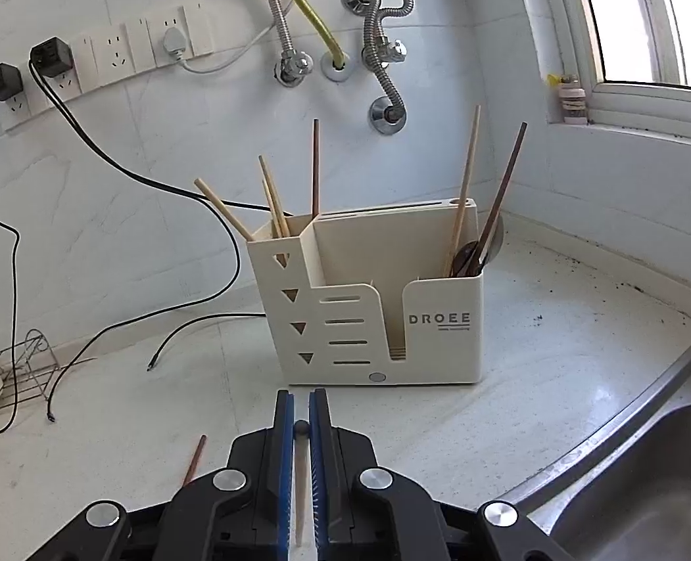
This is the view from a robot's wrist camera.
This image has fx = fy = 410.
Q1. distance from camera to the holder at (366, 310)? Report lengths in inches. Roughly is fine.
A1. 14 in

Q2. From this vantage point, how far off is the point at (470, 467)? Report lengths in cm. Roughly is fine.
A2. 29 cm

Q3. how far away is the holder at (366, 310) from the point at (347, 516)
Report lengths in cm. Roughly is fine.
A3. 30 cm

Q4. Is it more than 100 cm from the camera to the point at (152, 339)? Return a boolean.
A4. False

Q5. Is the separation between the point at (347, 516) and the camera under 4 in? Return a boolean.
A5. True

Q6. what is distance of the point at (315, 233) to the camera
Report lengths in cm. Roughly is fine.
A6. 39 cm

